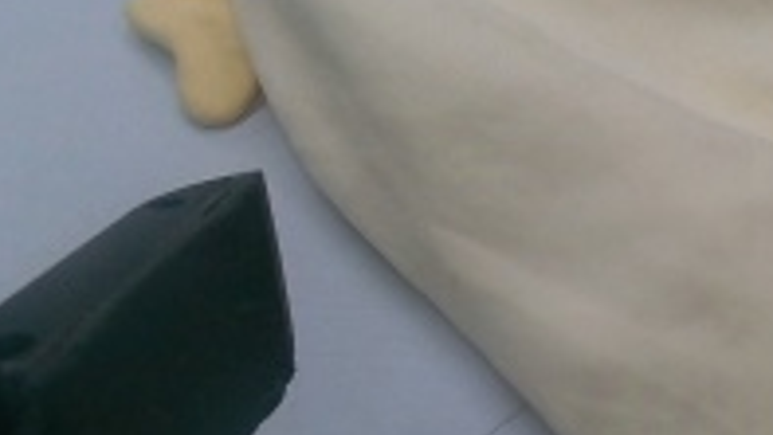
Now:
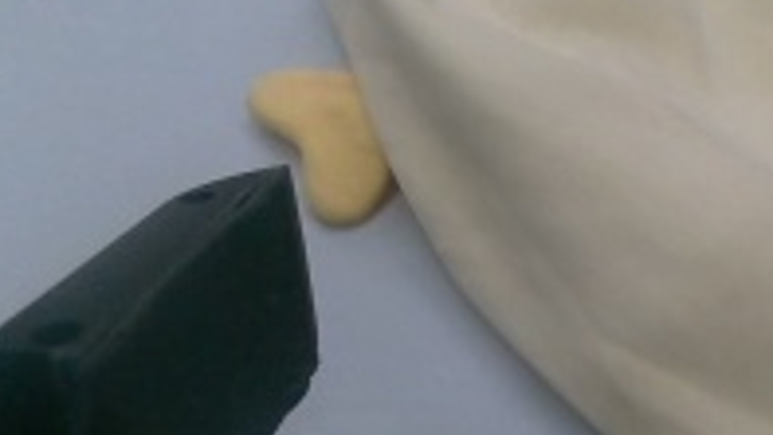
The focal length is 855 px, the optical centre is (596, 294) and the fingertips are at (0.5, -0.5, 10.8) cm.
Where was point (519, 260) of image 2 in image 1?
[365, 152]
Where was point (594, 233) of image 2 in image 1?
[439, 123]
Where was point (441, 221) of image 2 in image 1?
[298, 119]
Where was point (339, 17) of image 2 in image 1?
out of view
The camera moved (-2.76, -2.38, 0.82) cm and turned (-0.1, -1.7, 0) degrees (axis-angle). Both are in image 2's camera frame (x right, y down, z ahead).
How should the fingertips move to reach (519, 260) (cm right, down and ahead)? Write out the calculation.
In image 1: (365, 152)
Lens distortion: small
Without the rotation = (365, 152) rotated by (0.1, 1.7, 0) degrees = (392, 152)
Parallax in x = 392 - 519 = -127 px
Pixels from centre = 392 - 596 = -204 px
Depth = (focal length * move right - pixels from centre * move ahead) / parallax = (855 * (-2.76) - (-204) * 0.82) / (-127) = (-2359.8 - (-167.28)) / (-127) = -2192.52 / (-127) = 17.3 cm
Right of the camera = (x - centre x) * depth / focal length = (519 - 596) * 17.3 / 855 = -1.6 cm
Down from the camera = (y - centre y) * depth / focal length = (260 - 294) * 17.3 / 855 = -0.7 cm
From the fingertips = (right, down, depth) - fingertips = (-1.6, -0.7, 17.3) - (0.5, -0.5, 10.8) = (-2.1, -0.2, 6.5) cm
Between the fingers? no
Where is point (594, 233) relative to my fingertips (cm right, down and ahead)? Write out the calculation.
In image 1: (439, 123)
Lens distortion: small
Without the rotation = (439, 123) rotated by (0.1, 1.7, 0) degrees = (465, 122)
Parallax in x = 465 - 594 = -129 px
Pixels from centre = 465 - 596 = -131 px
Depth = (focal length * move right - pixels from centre * move ahead) / parallax = (855 * (-2.76) - (-131) * 0.82) / (-129) = (-2359.8 - (-107.42)) / (-129) = -2252.38 / (-129) = 17.5 cm
Right of the camera = (x - centre x) * depth / focal length = (594 - 596) * 17.5 / 855 = 0.0 cm
Down from the camera = (y - centre y) * depth / focal length = (233 - 294) * 17.5 / 855 = -1.2 cm
From the fingertips = (right, down, depth) - fingertips = (0.0, -1.2, 17.5) - (0.5, -0.5, 10.8) = (-0.5, -0.7, 6.7) cm
Between the fingers? no
